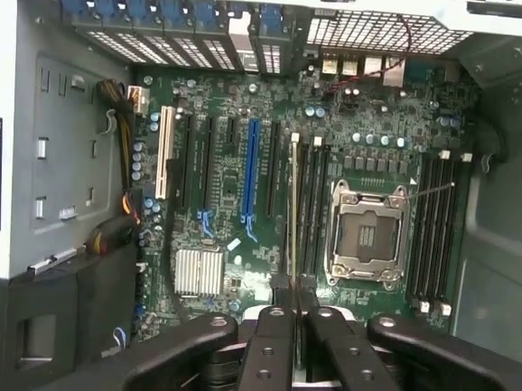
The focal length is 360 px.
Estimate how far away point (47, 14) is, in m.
0.216
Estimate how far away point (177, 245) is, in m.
0.349
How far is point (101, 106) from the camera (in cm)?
29.3
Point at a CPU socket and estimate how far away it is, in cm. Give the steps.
Location: (368, 221)
Edge pixels: (362, 279), (371, 192)
Span in the image = sqrt((371 - 362)^2 + (279 - 192)^2) = 87 px
Actual span ≈ 8.3 cm
Depth = focal length * actual span / span in the image = 360 * 8.3 / 87 = 34.3 cm
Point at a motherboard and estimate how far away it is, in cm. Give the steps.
Location: (312, 173)
Edge pixels: (142, 203), (465, 194)
Span in the image = sqrt((465 - 142)^2 + (203 - 194)^2) = 323 px
Actual span ≈ 30.8 cm
Depth = focal length * actual span / span in the image = 360 * 30.8 / 323 = 34.3 cm
